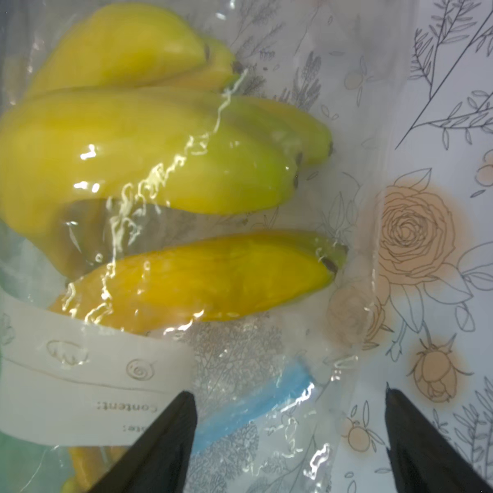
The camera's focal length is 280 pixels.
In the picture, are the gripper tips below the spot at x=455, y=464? No.
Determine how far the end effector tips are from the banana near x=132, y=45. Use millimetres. Close to 143mm.
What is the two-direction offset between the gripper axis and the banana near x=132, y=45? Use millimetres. Move 63mm left and 107mm up.
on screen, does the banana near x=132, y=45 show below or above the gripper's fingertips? The banana near x=132, y=45 appears above the gripper's fingertips in the photo.
